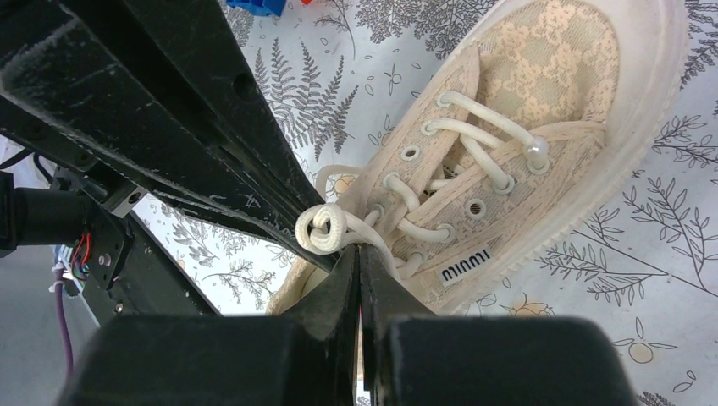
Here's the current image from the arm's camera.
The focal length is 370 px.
pixel (302,176) z distance from camera - 13.4 cm
distance between pixel (527,249) and pixel (302,176) - 10.7 cm
pixel (527,249) depth from viewpoint - 16.6 cm
z offset pixel (383,19) from pixel (474,245) - 9.6 cm
pixel (152,244) distance to camera - 37.4 cm
pixel (226,290) distance to camera - 31.2 cm
